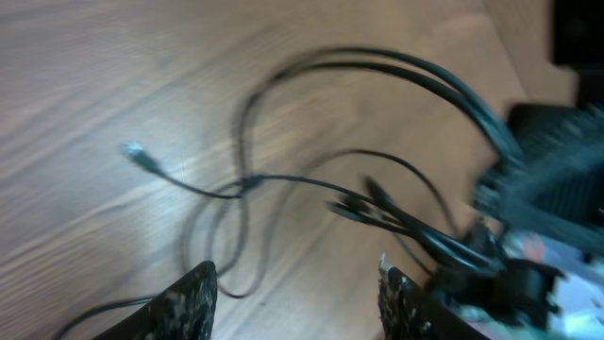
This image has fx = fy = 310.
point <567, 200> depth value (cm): 13
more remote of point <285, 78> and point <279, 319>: point <285, 78>
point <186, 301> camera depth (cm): 7
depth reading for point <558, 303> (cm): 37
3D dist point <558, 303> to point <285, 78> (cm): 46
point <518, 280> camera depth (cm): 40
